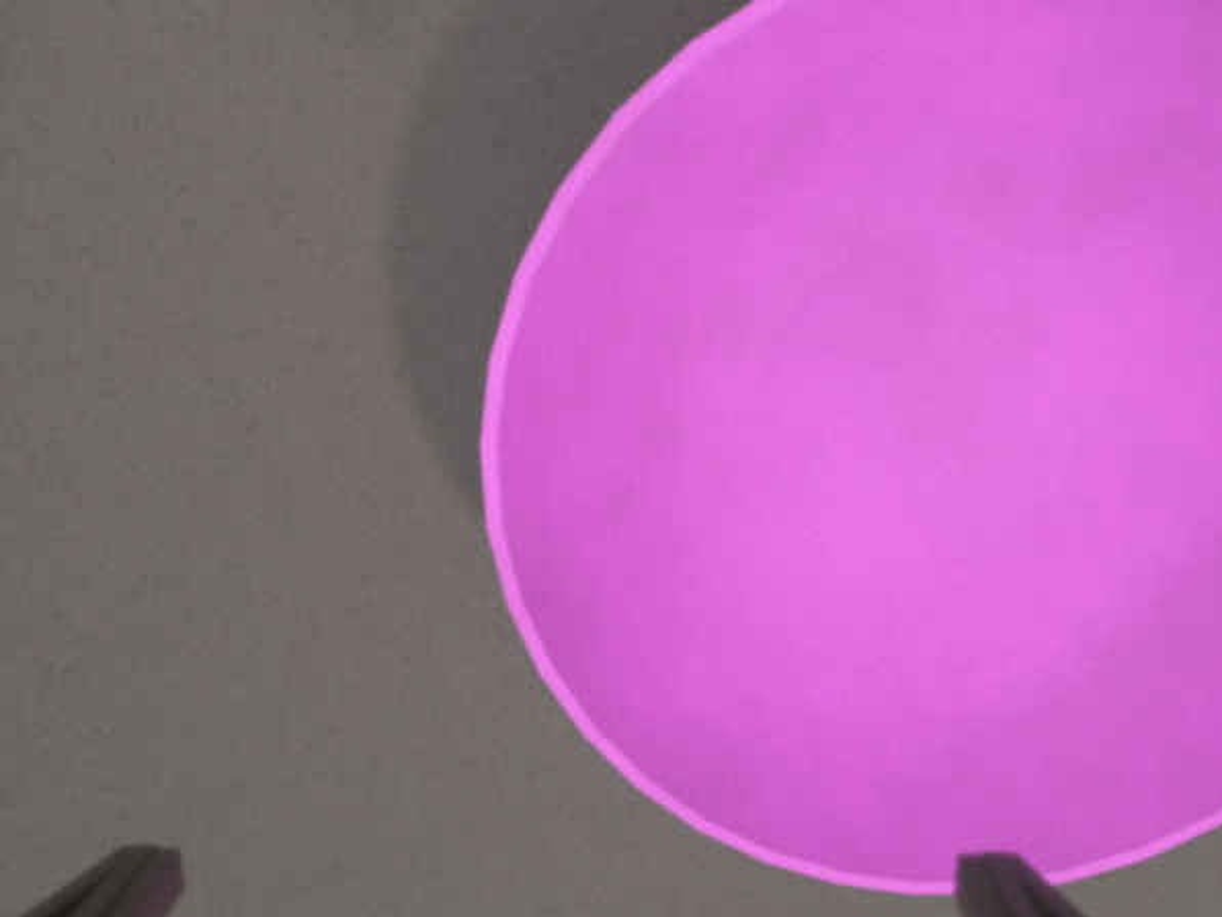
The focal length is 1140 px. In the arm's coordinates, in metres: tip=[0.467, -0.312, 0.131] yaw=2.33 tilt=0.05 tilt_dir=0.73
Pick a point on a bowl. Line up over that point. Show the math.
Bowl: at (929, 431)
Going straight down, the gripper lands at: (629, 414)
Error right in the image: about 0.073 m
Error up in the image: about -0.009 m
Image right, in the arm's axes = (cos(yaw), sin(yaw)) = (cos(2.33), sin(2.33)) = (-0.688, 0.725)
Image up, in the arm's axes = (-sin(yaw), cos(yaw)) = (-0.725, -0.688)
Move = error right * image right + error up * image up = 0.073 * (-0.688, 0.725) + (-0.009) * (-0.725, -0.688) = (-0.044, 0.059) m
New position = tip + move = (0.467, -0.312) + (-0.044, 0.059) = (0.423, -0.253) m
Length of the move = sqrt((-0.044)^2 + 0.059^2) = 0.074 m
Lined up to begin with (within 0.02 m)? 0.074 >= 0.02, so no
